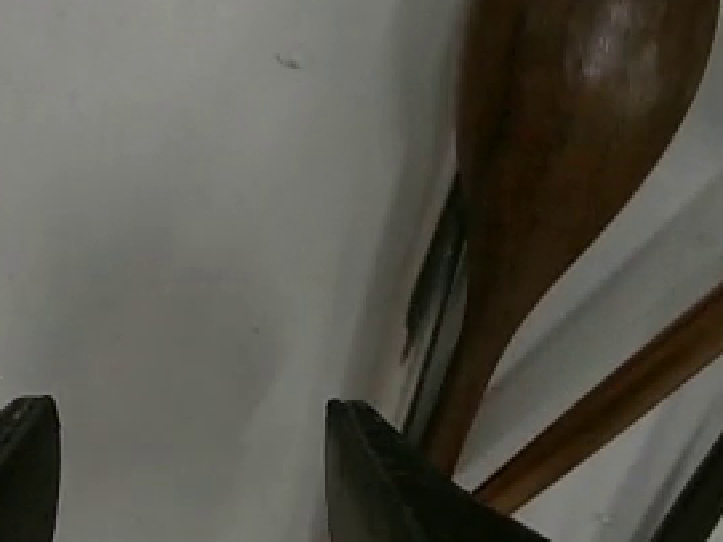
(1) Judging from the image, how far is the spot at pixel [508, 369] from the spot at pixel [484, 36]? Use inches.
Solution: 2.2 in
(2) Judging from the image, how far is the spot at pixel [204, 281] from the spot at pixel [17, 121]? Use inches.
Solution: 1.5 in
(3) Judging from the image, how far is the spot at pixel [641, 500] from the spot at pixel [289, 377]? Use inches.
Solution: 2.5 in
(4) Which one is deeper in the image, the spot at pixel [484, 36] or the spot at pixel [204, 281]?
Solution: the spot at pixel [204, 281]
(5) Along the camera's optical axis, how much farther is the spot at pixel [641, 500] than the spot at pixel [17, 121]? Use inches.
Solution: 1.0 in
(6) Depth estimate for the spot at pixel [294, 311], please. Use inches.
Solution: 6.7 in
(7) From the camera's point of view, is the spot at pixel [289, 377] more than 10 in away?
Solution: no
